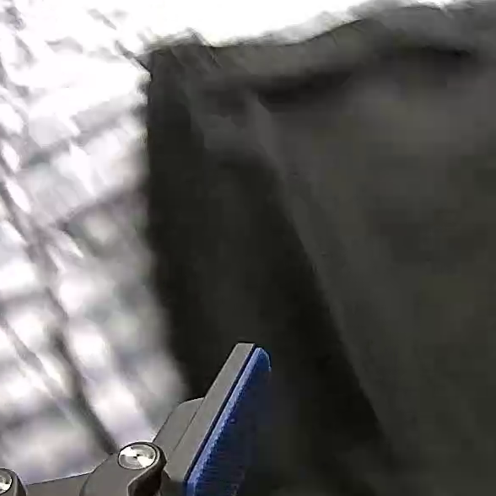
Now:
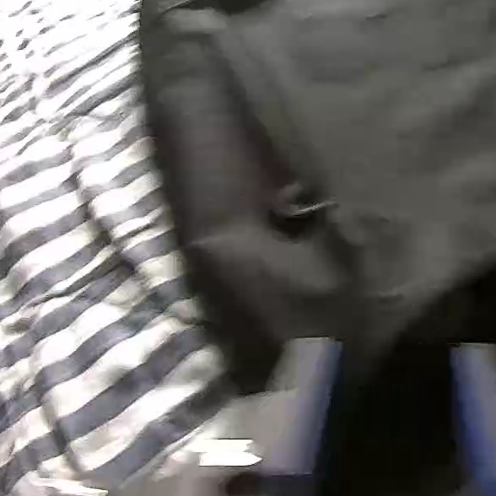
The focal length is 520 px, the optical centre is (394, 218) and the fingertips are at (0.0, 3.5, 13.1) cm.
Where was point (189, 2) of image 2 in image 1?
[222, 81]
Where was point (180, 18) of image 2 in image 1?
[208, 103]
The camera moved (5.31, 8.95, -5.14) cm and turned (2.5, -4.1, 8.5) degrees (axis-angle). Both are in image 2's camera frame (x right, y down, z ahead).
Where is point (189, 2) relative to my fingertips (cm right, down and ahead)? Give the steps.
Match in image 1: (222, 81)
Lens distortion: too large to triangulate
Depth by eye: about 25.3 cm
Right of the camera: about -11.3 cm
Down from the camera: about -11.9 cm
Offset = (right, down, depth) - fingertips = (-11.3, -11.9, 25.3) - (0.0, 3.5, 13.1) = (-11.3, -15.4, 12.2) cm
Is that point where the fingertips would close? no
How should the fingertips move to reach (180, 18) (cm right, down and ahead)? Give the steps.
Match in image 1: (208, 103)
Lens distortion: too large to triangulate
Depth by eye: about 24.8 cm
Right of the camera: about -11.5 cm
Down from the camera: about -10.8 cm
Offset = (right, down, depth) - fingertips = (-11.5, -10.8, 24.8) - (0.0, 3.5, 13.1) = (-11.5, -14.3, 11.7) cm
Is that point where the fingertips would close? no
